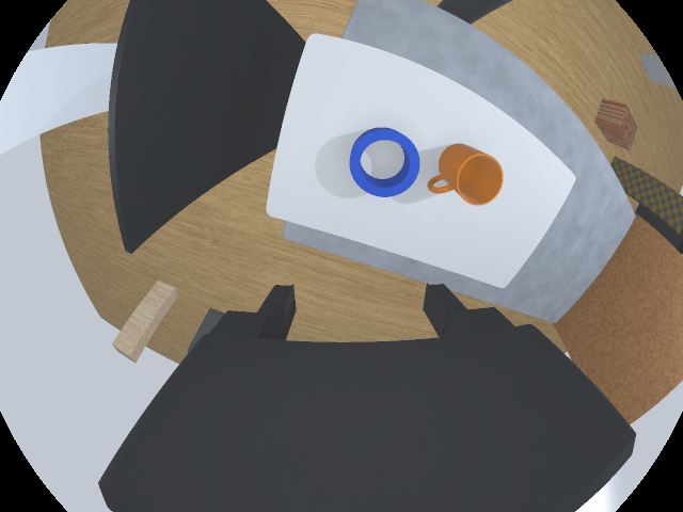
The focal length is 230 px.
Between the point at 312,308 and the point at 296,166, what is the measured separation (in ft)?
5.70

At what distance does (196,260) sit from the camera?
178.4 centimetres

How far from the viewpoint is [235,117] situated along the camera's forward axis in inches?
20.68

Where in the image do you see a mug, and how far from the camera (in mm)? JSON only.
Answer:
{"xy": [473, 176], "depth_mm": 362}

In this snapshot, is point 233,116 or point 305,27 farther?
point 305,27

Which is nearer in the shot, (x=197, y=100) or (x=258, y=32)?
(x=197, y=100)

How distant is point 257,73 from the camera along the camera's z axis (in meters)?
0.51

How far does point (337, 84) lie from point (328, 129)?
0.08m

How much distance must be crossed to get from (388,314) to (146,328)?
2.27 m

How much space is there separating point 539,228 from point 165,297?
2.75 metres

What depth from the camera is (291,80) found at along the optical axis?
0.80 m

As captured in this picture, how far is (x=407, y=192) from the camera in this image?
0.40 metres

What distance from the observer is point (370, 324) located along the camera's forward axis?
2076 millimetres

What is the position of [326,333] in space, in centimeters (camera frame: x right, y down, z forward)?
(-15.2, 75.9, 220.2)

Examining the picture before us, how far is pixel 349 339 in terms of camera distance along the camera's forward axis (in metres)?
2.24

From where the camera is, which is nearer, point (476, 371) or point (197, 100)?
point (476, 371)

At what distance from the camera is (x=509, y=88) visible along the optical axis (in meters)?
0.26

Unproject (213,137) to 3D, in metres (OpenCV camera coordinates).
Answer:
(-0.316, -0.295, 0.467)
